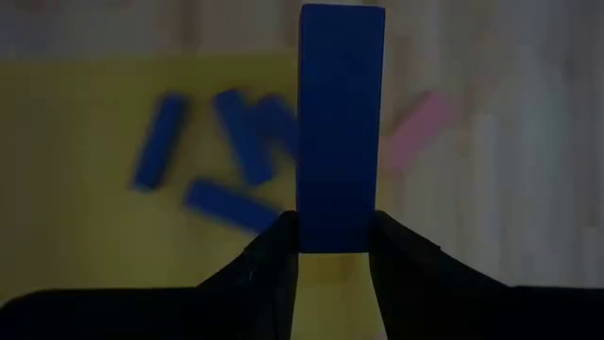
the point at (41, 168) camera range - 9.5 inches
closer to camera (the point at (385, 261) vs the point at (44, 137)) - the point at (385, 261)
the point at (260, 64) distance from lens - 9.7 inches
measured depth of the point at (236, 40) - 9.7 inches
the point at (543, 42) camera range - 10.3 inches
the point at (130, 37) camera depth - 9.5 inches
